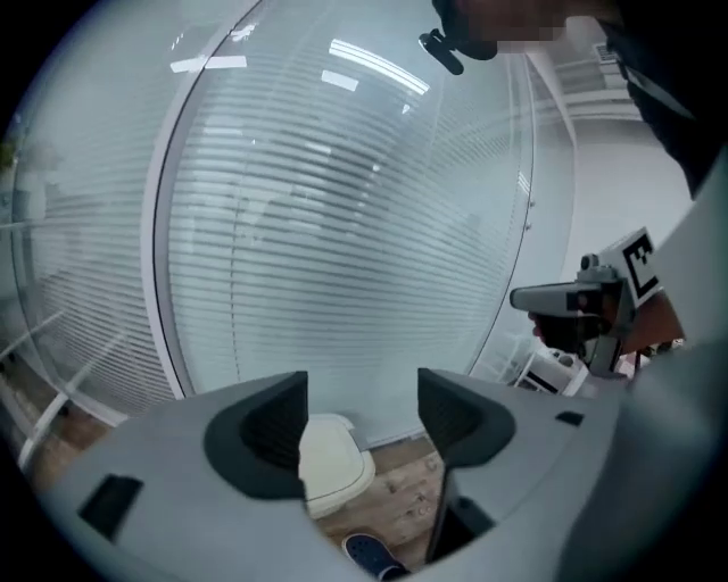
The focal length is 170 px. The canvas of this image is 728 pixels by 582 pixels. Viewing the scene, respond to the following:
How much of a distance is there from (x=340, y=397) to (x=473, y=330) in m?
0.51

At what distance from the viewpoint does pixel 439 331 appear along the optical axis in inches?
18.92

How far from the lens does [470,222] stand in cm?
38.2

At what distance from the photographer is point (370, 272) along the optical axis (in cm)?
33.0

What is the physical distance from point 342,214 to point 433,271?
0.25 meters

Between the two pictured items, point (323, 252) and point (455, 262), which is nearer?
point (323, 252)

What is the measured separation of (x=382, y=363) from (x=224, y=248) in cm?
43.0

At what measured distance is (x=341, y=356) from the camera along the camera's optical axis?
0.38 metres

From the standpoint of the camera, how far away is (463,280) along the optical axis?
0.44 metres

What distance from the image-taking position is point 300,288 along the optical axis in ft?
0.96

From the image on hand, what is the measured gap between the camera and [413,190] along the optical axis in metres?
0.30

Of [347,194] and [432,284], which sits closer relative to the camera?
[347,194]

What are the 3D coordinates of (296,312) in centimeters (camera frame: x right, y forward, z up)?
(-12.6, 30.3, -3.7)

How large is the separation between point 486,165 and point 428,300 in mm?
410

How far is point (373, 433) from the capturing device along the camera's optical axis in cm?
55.3

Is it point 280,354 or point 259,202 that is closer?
point 259,202

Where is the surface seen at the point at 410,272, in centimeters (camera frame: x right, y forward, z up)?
(9.9, 36.5, 4.3)
